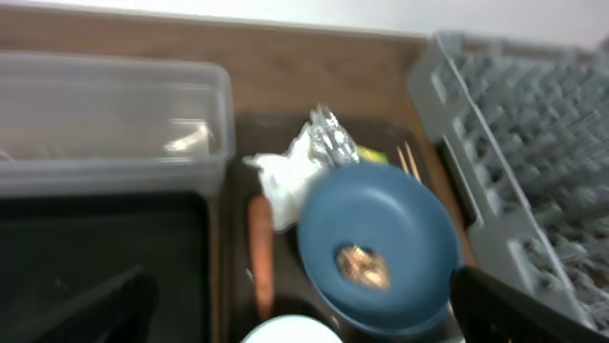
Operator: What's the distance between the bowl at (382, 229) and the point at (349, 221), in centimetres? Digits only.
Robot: 4.6
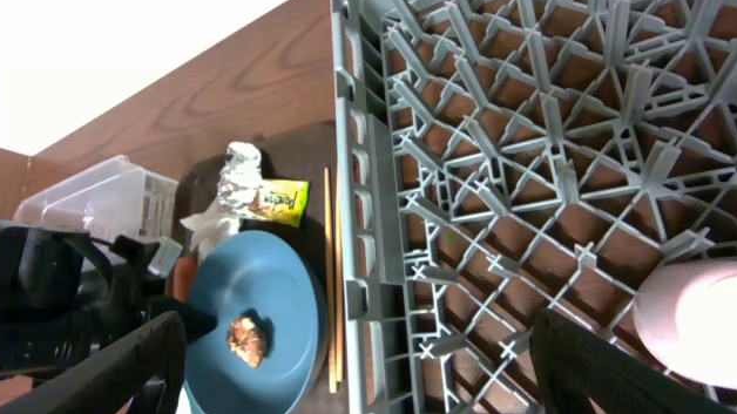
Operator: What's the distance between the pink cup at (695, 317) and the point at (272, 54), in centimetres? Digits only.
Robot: 54.5
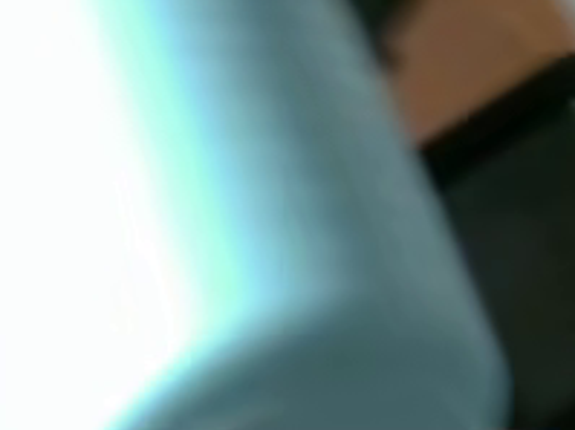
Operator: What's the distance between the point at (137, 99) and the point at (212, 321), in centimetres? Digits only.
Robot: 2.9
